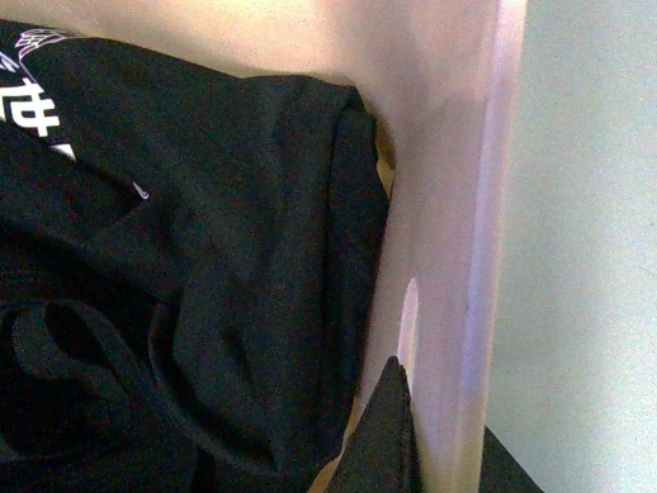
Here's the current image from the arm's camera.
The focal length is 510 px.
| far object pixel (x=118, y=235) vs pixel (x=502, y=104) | pixel (x=118, y=235) |
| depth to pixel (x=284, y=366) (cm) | 17.7 |
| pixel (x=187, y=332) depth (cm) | 20.3 |
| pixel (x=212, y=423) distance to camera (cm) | 19.6 |
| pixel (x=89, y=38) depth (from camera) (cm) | 21.8 |
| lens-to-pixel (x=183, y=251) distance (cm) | 21.3 |
